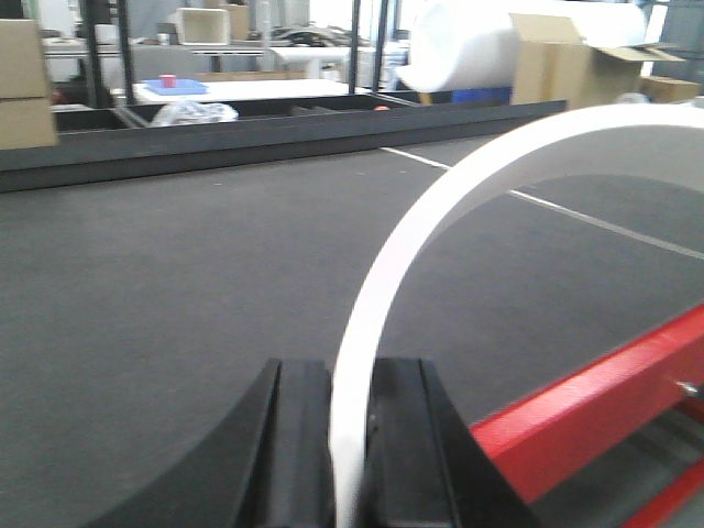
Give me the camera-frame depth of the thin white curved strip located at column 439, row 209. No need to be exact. 18 cm
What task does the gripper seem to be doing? It seems to be holding or handling a curved white strip.
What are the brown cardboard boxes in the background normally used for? Storing or shipping things
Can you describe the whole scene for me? A curved white strip rises between dark gripper fingers and arcs over a dark grey surface toward the right. A red bar runs along the lower right. Behind a black raised edge is a cluttered work area with brown boxes, a large white roll and tables.
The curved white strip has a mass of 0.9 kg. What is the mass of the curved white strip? The curved white strip has a mass of 0.9 kg.
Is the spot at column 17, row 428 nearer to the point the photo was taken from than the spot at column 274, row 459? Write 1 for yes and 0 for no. 0
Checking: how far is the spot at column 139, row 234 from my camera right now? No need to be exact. 84 cm
